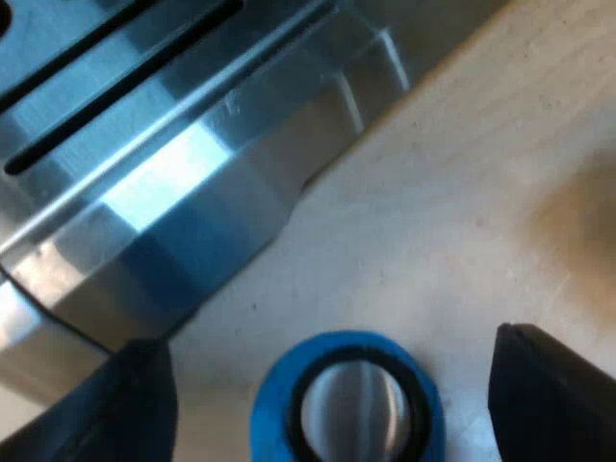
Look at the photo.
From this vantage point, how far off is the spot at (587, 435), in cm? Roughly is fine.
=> That's 8 cm.
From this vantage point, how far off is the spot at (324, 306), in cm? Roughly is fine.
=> That's 17 cm.
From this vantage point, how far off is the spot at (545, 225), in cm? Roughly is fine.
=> That's 18 cm.
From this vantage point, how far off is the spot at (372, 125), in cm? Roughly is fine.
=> That's 19 cm.
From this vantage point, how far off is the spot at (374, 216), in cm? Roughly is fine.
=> That's 18 cm.
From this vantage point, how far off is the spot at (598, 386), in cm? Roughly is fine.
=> That's 9 cm.
